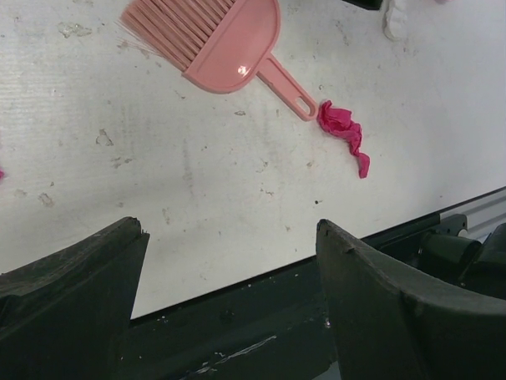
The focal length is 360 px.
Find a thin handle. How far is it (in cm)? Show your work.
Pixel: (272, 74)
Opposite edges: (261, 61), (316, 116)
Size in pixels = √((316 − 261)² + (116 − 61)²) = 78 px
Actual size ≈ 8.1 cm
Distance = focal length × actual size / size in pixels = 360 × 8.1 / 78 = 37.4 cm
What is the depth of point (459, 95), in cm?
51.0
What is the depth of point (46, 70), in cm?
25.1
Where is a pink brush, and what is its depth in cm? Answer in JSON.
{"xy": [206, 20], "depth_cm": 30.6}
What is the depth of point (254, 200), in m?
0.345
